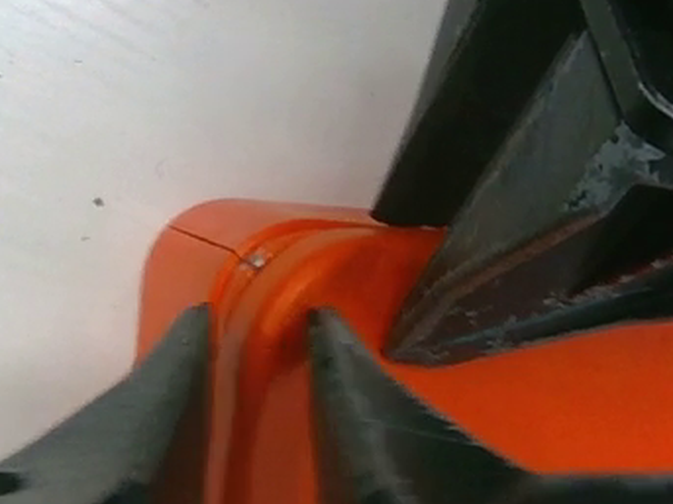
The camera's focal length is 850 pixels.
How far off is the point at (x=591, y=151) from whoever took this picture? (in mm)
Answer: About 103 mm.
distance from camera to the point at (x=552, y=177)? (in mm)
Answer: About 113 mm.
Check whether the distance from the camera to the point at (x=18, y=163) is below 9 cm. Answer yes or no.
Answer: No.
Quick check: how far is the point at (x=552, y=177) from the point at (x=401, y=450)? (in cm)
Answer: About 5 cm.
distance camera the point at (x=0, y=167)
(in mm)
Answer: About 189 mm.
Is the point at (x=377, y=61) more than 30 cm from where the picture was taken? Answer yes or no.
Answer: No.
